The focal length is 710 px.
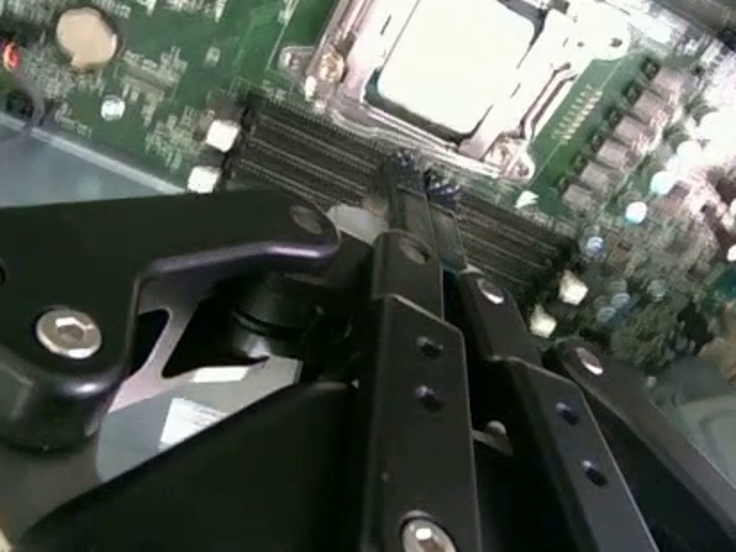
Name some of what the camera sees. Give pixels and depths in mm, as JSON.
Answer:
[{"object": "cpu", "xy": [458, 52], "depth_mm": 231}]

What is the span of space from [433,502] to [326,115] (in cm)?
20.3

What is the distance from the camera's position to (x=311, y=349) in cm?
11.3

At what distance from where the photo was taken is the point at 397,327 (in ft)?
0.307

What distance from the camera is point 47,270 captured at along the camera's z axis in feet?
0.253

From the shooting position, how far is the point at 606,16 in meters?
0.230

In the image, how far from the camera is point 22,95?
0.248 meters

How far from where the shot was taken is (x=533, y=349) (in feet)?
0.373

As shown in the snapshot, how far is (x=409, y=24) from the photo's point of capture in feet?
0.743

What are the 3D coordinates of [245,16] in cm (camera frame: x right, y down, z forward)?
(-4.1, -8.7, 23.4)

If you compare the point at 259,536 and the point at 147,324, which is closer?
the point at 259,536

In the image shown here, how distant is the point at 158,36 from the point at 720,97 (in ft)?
0.645

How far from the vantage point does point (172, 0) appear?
9.10 inches

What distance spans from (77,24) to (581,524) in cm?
22.5

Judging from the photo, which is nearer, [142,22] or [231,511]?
[231,511]

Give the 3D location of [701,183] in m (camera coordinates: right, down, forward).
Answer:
(0.126, -0.035, 0.268)

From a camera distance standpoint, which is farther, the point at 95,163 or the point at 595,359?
the point at 95,163

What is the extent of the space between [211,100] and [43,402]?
202mm
